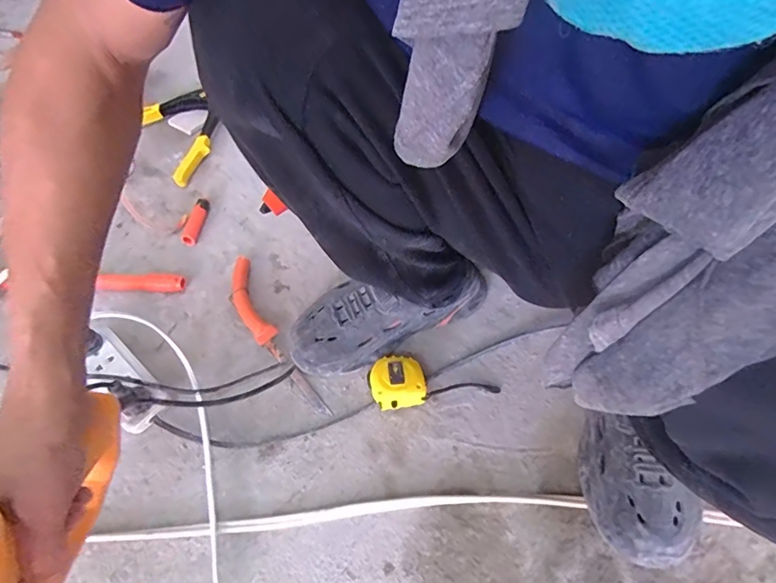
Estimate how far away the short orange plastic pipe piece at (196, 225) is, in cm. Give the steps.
Edge pixels: (204, 198), (185, 244)
Physical size across the view ≈ 7.7 cm
Apparent size = √((204 - 185)² + (244 - 198)²) = 50 px
Focal length ≈ 460 px
Distance = focal length · physical size / apparent size = 460 · 7.7 / 50 = 70.8 cm
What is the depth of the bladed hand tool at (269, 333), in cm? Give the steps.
Edge pixels: (237, 257), (322, 414)
Physical size across the view ≈ 24.0 cm
Apparent size = √((322 - 237)² + (414 - 257)²) = 179 px
Distance = focal length · physical size / apparent size = 460 · 24.0 / 179 = 61.7 cm
